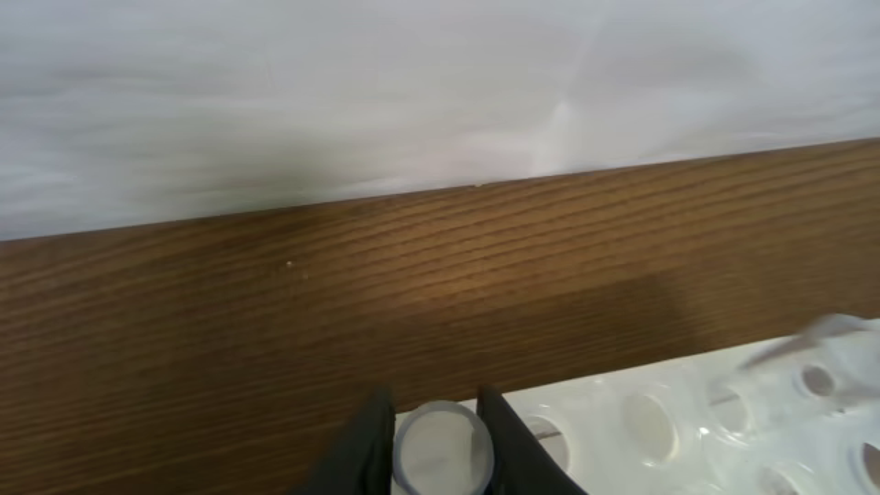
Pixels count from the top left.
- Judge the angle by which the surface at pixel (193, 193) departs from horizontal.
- 87°
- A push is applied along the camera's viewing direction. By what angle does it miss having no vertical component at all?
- 57°
